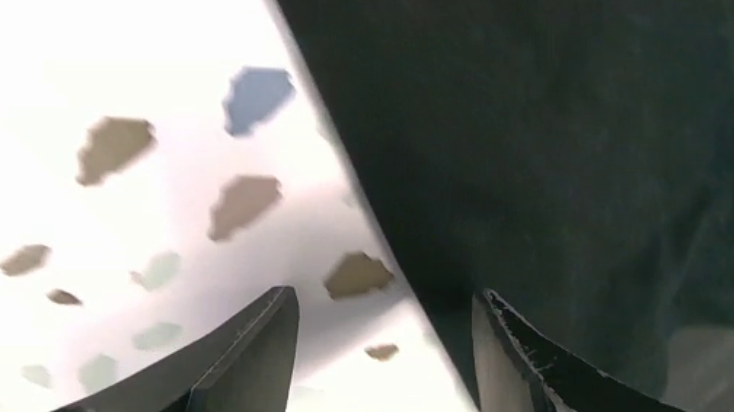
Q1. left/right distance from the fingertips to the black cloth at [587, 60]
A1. Right: 5.5 cm.

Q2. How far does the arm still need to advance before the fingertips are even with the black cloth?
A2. 5.0 cm.

